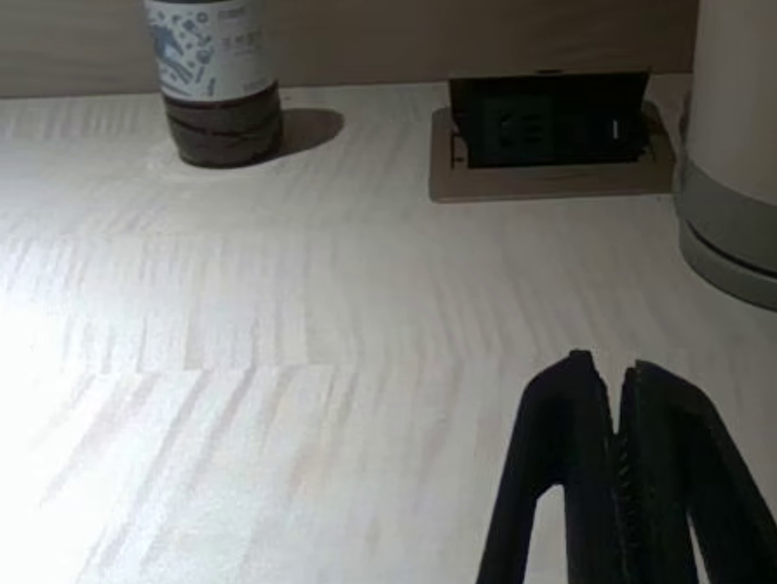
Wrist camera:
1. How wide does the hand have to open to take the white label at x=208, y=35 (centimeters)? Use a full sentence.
In reality, the white label at x=208, y=35 is 5.7 cm wide.
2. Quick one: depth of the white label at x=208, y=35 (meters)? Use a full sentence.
From the lens, the white label at x=208, y=35 is about 0.590 m away.
